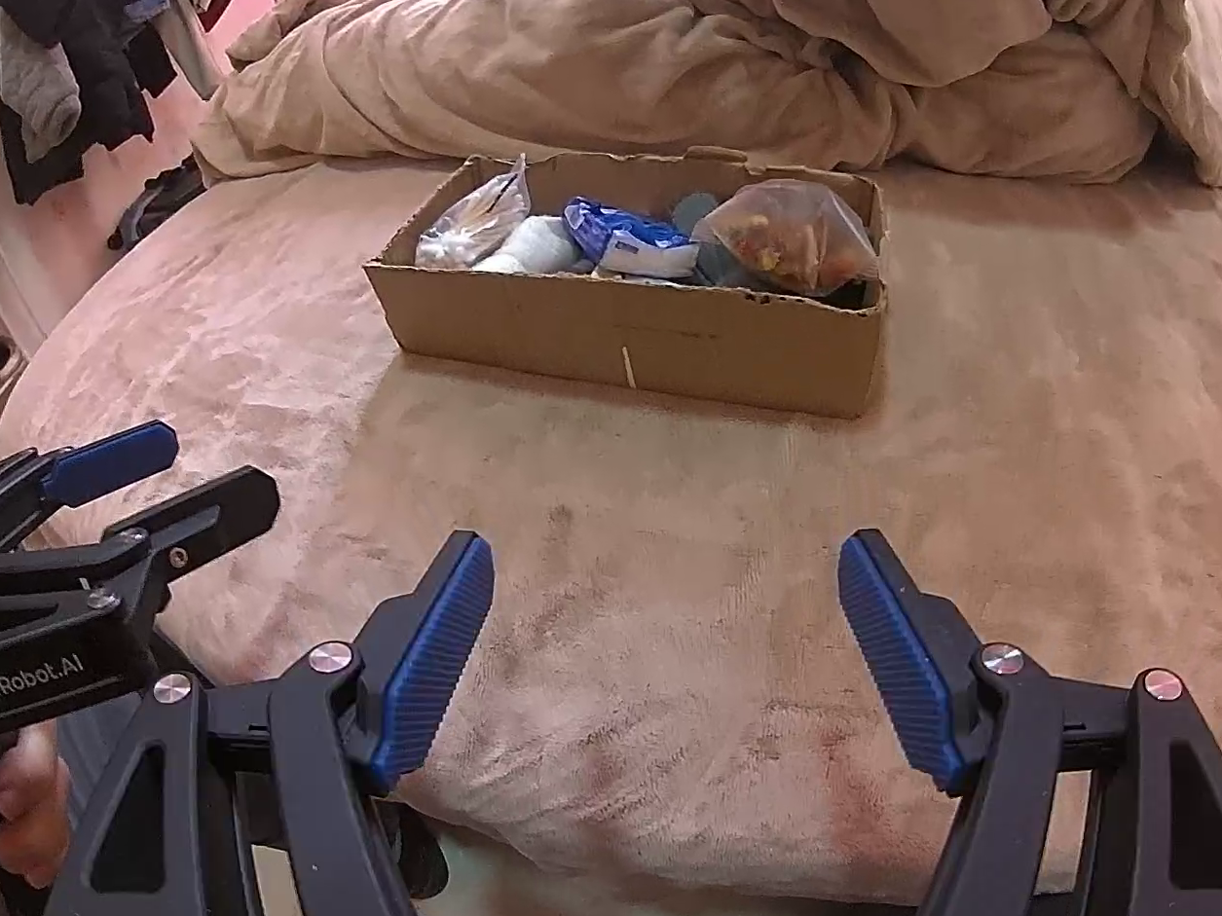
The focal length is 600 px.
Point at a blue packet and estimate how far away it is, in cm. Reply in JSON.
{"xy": [634, 243], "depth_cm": 27.7}
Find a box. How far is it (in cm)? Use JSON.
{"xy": [645, 336], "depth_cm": 26.0}
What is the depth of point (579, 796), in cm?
17.3
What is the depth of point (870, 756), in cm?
16.6
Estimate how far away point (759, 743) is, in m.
0.176
